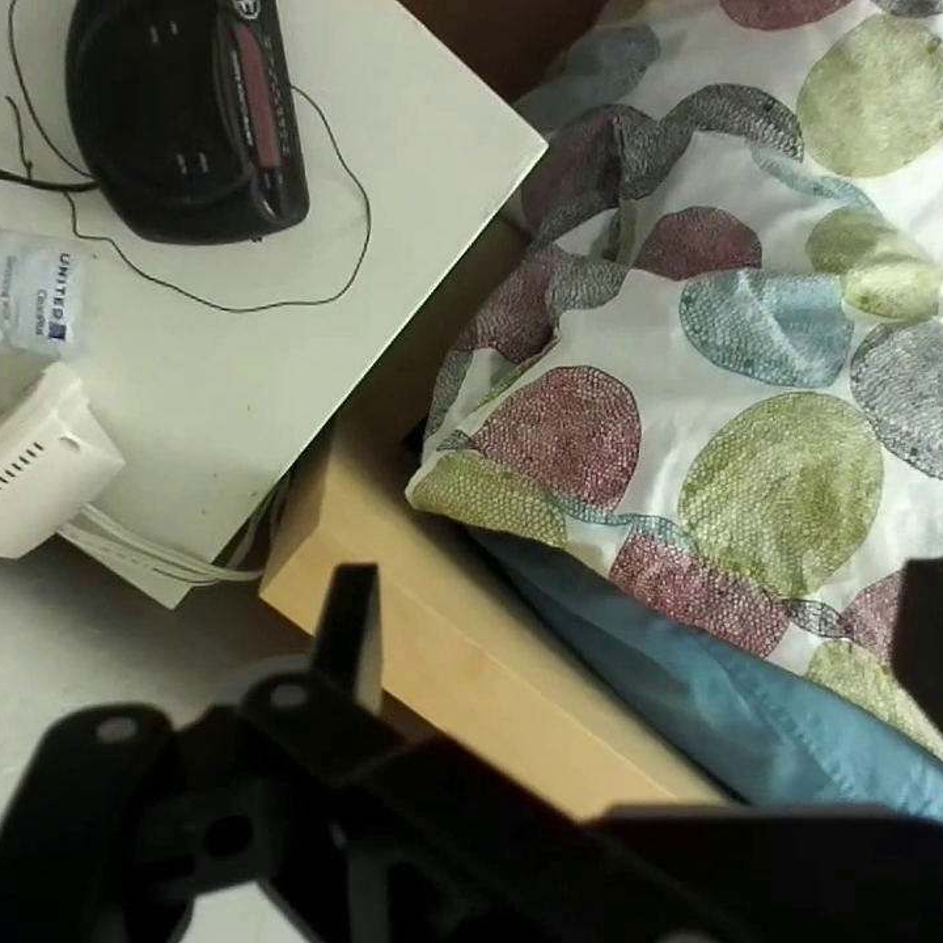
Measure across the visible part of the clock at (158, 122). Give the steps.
Physical span ~ 11.0 cm
Edges: (71, 122), (296, 122)
Span in the image = 296 - 71 = 225 px
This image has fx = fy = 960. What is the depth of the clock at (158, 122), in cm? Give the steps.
Distance from the camera = focal length * physical span / span in the image = 960 * 11.0 / 225 = 46.9 cm
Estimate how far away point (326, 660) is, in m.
0.127
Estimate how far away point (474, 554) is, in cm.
71.8
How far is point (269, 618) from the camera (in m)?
0.735
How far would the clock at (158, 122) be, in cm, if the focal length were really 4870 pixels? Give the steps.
Distance from the camera = focal length * physical span / span in the image = 4870 * 11.0 / 225 = 238.1 cm
